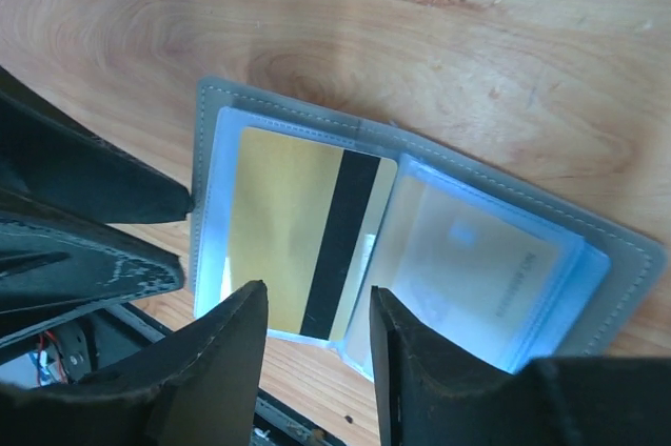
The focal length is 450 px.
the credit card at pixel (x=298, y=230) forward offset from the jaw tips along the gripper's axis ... 3 cm
